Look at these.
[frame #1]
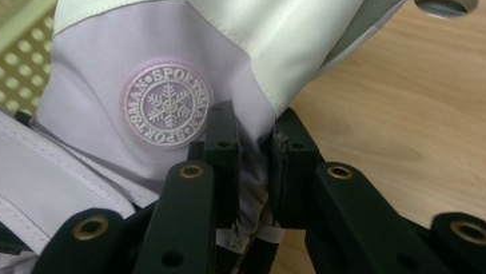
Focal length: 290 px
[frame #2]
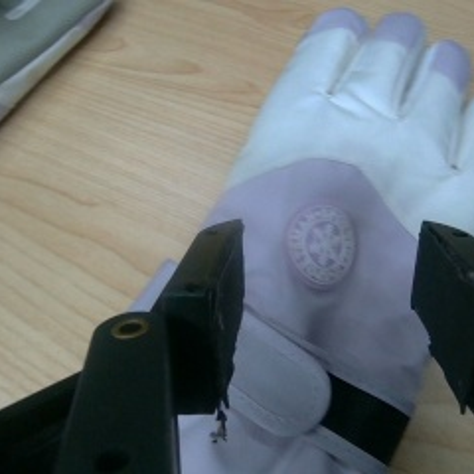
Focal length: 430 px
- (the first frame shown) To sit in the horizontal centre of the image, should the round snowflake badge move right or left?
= right
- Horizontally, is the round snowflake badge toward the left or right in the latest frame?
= right
